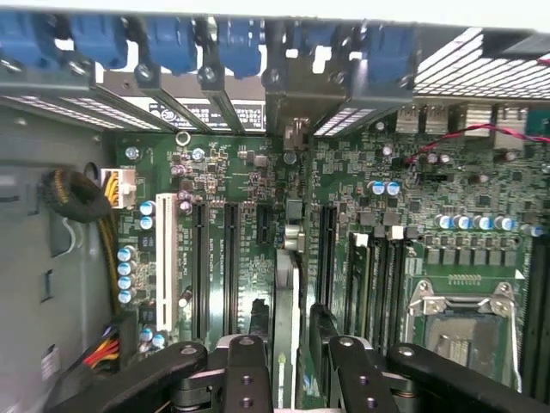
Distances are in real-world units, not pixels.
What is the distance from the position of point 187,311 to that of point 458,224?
0.604ft

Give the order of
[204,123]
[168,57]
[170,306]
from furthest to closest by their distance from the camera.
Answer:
1. [170,306]
2. [204,123]
3. [168,57]

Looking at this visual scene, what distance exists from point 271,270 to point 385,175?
9.6cm

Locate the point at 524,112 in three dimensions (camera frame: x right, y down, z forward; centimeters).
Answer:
(14.0, -5.5, 18.7)

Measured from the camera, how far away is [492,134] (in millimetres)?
190

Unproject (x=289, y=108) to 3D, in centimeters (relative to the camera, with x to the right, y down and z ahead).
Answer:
(0.6, -3.9, 12.9)

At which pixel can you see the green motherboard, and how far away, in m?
(430,216), 0.221 m

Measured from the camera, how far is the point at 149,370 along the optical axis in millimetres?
88

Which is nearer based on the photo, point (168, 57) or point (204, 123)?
point (168, 57)

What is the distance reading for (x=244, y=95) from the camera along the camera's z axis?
115 mm

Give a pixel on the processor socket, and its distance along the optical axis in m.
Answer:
(464, 323), 0.227 m

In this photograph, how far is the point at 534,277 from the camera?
0.227 metres

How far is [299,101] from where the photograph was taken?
116 mm

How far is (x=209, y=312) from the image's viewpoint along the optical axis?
0.223m

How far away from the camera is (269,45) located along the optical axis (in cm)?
10.2

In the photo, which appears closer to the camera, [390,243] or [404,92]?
[404,92]

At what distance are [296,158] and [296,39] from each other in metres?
0.117

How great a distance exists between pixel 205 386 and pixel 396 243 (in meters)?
0.157

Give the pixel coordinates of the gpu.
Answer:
(288,301)

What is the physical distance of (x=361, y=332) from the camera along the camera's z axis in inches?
8.88
